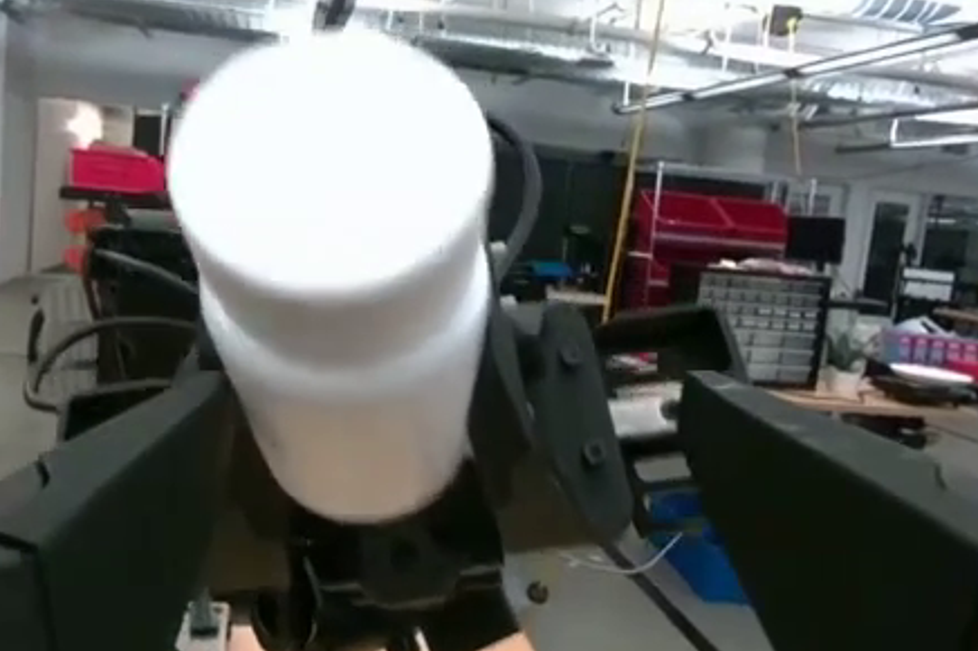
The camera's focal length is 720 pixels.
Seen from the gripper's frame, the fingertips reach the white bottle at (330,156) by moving 16 millimeters left, 41 millimeters up and 20 millimeters back.
